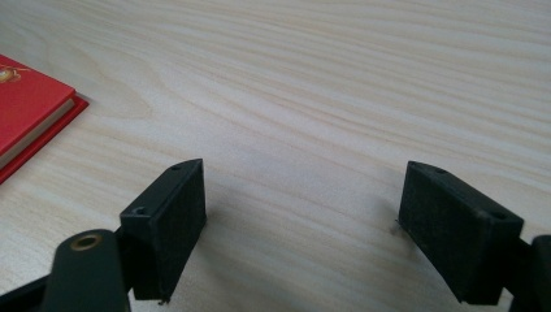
> the spot at (x=26, y=95) or the spot at (x=378, y=53) nearer to camera
Reply in plain English.
From the camera's viewpoint, the closer of the spot at (x=26, y=95) and the spot at (x=378, y=53) is the spot at (x=26, y=95).
> how far between the spot at (x=378, y=53) and the spot at (x=230, y=183)
Reply in plain English.
A straight line from the spot at (x=378, y=53) to the spot at (x=230, y=183) would be 10.4 centimeters long.
> does the spot at (x=25, y=102) exceed 7 centimeters in distance from the camera
yes
> closer to camera: the spot at (x=217, y=86) or the spot at (x=230, y=183)? Reply in plain English.
Looking at the spot at (x=217, y=86) and the spot at (x=230, y=183), the camera sits closer to the spot at (x=230, y=183).
> Need depth of the spot at (x=178, y=207) from the camera. Reply in plain English.
Along the camera's viewing axis, the spot at (x=178, y=207) is 6.8 centimeters out.
